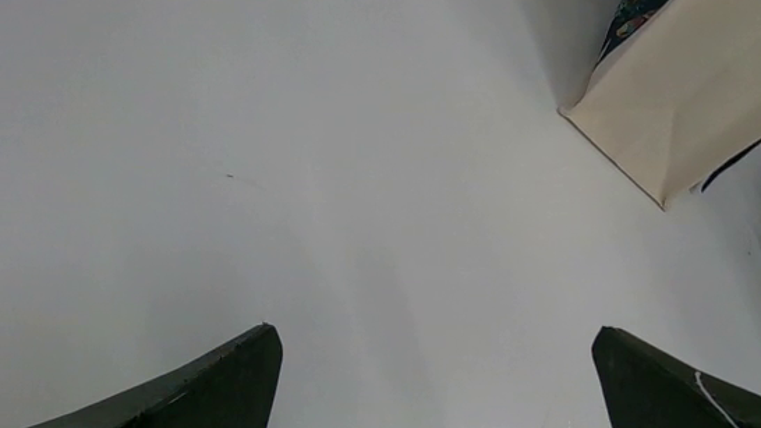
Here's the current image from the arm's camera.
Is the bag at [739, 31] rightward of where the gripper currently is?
Yes.
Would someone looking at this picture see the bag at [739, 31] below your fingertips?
No.
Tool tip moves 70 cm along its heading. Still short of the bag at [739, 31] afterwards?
No.
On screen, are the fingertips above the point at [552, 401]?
Yes.
